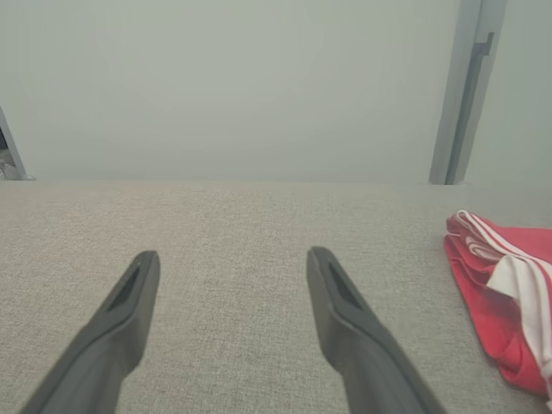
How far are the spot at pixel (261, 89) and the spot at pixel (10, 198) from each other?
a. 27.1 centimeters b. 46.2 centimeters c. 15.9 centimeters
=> b.
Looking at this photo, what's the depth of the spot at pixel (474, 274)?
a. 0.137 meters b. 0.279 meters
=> b.
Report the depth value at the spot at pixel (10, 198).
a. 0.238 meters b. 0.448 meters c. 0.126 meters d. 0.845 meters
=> b.
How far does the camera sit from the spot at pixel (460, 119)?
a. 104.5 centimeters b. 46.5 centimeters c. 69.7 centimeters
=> c.
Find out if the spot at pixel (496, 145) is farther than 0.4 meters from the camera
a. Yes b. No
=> a.
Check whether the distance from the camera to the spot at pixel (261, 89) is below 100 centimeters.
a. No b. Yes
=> b.
